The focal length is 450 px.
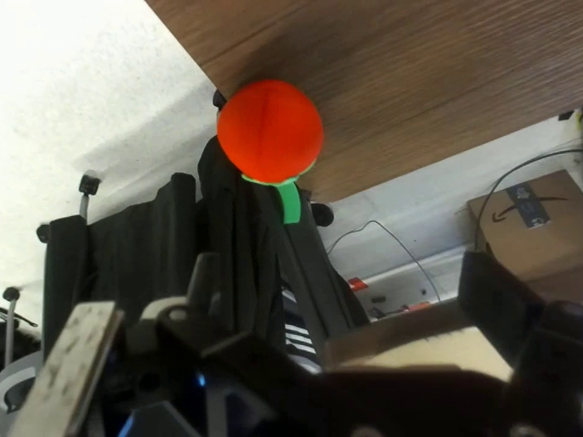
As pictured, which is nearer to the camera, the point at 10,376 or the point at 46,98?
the point at 46,98

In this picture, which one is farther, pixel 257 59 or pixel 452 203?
pixel 452 203

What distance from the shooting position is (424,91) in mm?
253

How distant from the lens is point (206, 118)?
1.184m

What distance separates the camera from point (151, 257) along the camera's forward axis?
3.405ft

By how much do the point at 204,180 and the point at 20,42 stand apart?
493 millimetres

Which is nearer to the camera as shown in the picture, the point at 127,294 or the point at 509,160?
the point at 127,294

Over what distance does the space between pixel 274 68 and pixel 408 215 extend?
1327 mm

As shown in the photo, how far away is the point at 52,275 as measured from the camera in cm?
113.9

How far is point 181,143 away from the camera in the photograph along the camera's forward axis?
4.102ft

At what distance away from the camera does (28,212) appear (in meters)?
1.415

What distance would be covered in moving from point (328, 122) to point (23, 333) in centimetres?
234.6

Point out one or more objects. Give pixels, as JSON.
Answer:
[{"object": "green stem", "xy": [291, 204]}]

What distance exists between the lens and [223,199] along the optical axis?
0.981 metres

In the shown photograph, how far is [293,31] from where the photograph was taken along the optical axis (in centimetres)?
21.2

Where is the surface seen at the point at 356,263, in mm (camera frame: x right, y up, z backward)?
(250, -175, -1736)

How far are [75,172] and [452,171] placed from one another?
3.650 ft

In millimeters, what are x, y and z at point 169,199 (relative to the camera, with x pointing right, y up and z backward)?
(-281, 42, -1006)
